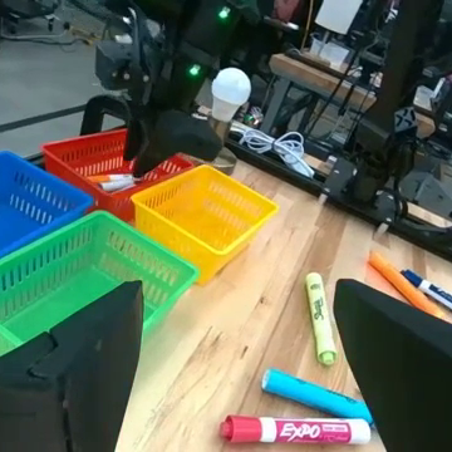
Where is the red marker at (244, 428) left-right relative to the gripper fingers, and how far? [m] 0.016 m to the right
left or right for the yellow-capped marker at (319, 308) right
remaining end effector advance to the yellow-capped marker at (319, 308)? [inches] 10.8 in
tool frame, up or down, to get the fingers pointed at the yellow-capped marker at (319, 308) down
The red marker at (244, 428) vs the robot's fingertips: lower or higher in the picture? lower
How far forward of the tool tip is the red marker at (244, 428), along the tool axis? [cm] 12.5 cm
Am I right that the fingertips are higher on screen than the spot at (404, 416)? yes
